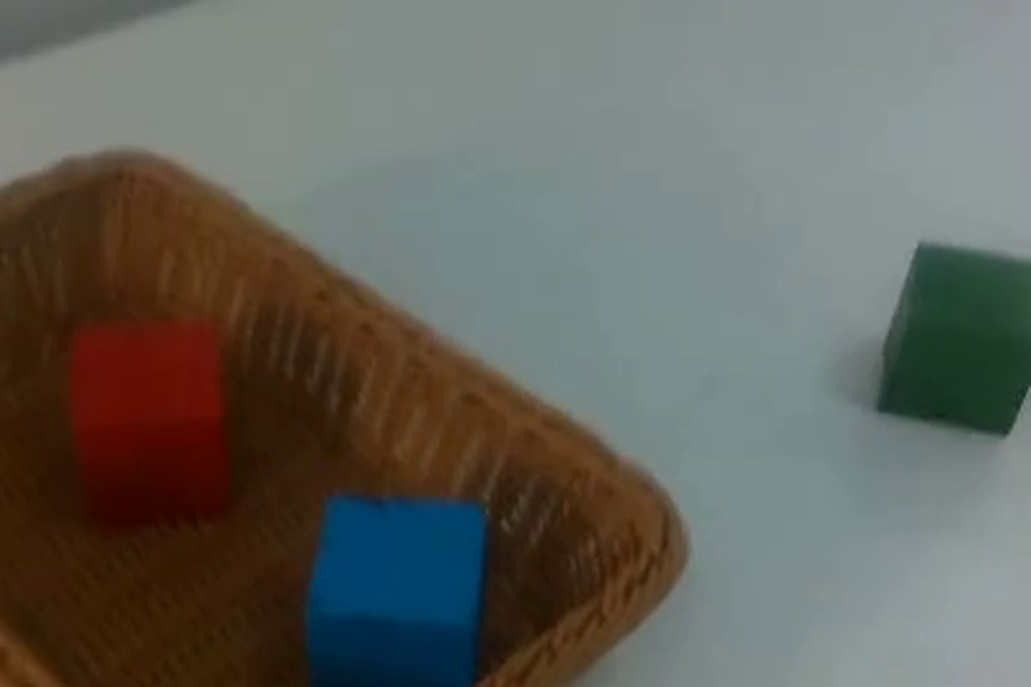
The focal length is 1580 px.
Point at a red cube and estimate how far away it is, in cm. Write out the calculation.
Location: (148, 419)
Edges: (142, 322), (155, 523)
Size in the image = √((155 − 142)² + (523 − 322)²) = 201 px
True size ≈ 6.8 cm
Distance from the camera = focal length × true size ÷ size in the image = 1580 × 6.8 ÷ 201 = 53.5 cm
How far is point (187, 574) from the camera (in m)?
0.527
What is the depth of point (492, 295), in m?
0.656
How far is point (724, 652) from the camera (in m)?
0.524
